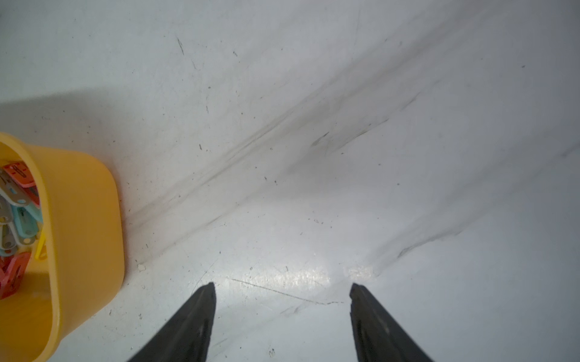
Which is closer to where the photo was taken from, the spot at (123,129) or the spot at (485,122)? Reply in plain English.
The nearer one is the spot at (485,122).

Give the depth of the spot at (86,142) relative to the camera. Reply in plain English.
The camera is 20.1 cm from the spot at (86,142).

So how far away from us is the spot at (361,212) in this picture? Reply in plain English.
The camera is 16.5 cm from the spot at (361,212).

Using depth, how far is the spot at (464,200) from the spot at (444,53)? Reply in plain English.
10.3 cm

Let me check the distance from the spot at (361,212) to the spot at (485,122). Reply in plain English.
Estimated: 10.7 cm.

